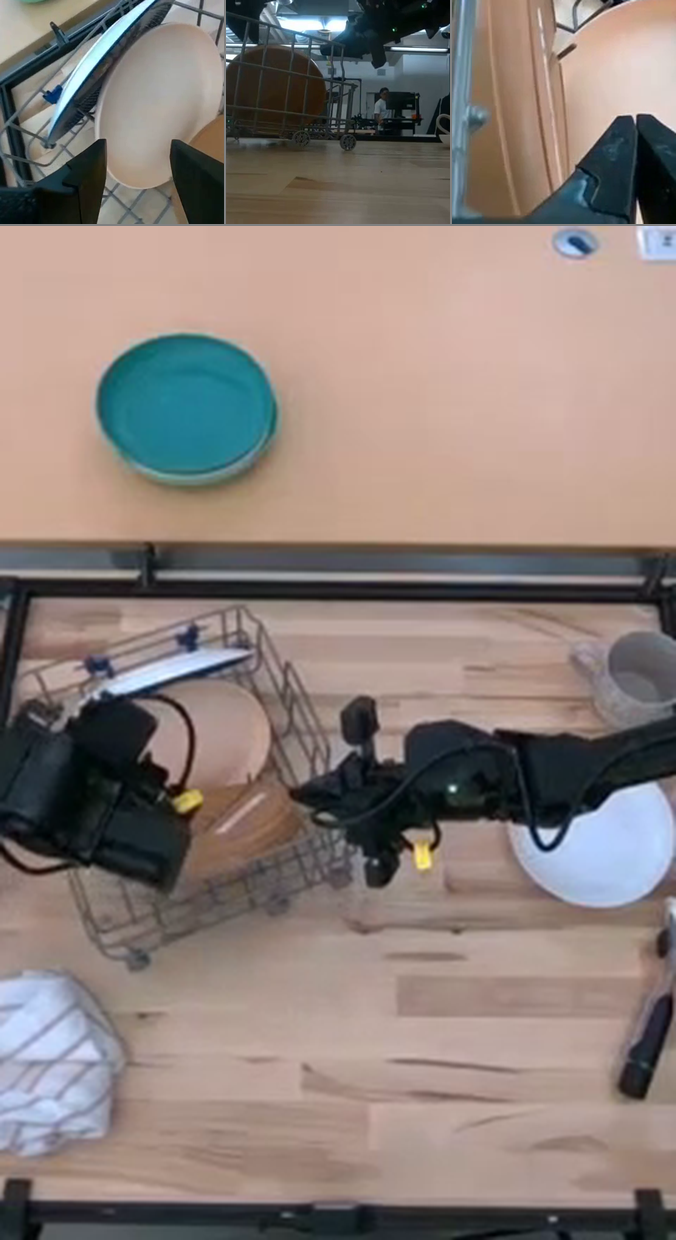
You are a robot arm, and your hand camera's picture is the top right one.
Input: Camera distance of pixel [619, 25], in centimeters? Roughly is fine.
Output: 29 cm or so.
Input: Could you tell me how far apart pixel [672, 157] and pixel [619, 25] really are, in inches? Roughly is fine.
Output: Just about 9 in.
